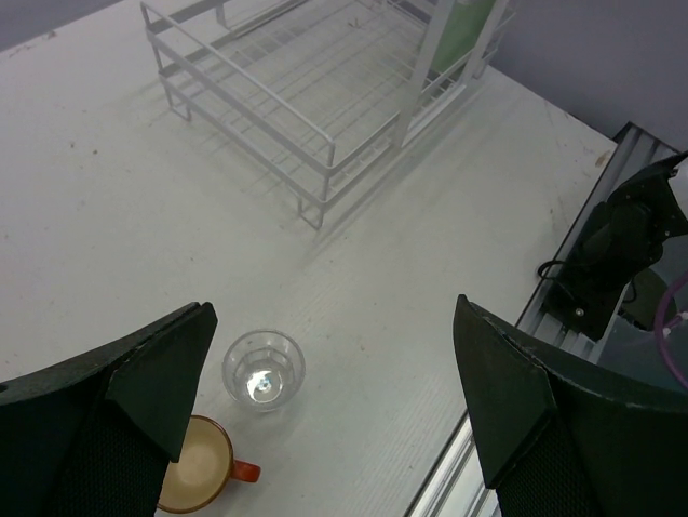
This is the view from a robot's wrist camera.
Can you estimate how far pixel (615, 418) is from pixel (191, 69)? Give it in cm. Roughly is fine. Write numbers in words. Forty-eight centimetres
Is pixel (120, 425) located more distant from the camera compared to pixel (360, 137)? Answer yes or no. No
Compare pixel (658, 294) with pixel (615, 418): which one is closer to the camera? Pixel (615, 418)
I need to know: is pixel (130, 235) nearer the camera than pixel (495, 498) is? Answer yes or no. No
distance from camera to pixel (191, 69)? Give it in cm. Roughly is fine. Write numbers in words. Forty-four centimetres
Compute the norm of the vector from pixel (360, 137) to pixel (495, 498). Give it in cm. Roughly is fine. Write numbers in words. Fifty centimetres
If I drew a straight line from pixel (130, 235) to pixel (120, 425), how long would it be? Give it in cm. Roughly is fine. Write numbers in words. Thirty-nine centimetres
